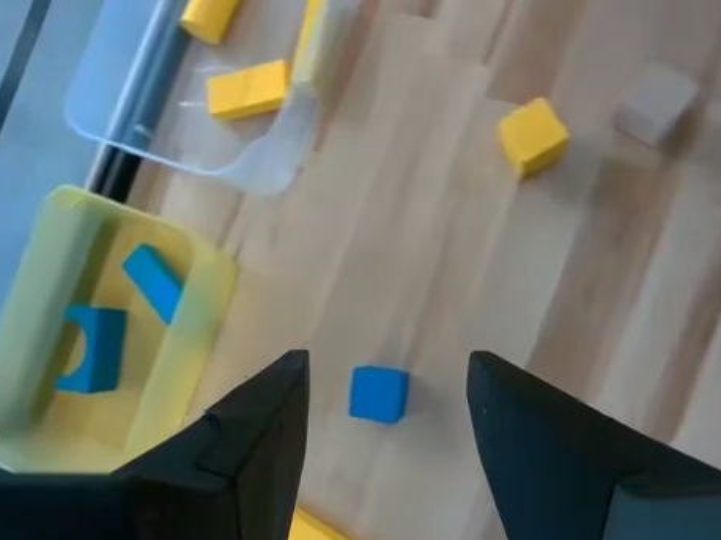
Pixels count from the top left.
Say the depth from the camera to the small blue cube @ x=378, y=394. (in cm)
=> 30.2 cm
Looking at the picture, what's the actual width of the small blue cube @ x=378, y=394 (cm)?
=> 3.4 cm
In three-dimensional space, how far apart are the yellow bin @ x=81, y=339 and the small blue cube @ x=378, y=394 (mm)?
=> 244 mm
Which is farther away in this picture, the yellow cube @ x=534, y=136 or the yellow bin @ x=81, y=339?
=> The yellow bin
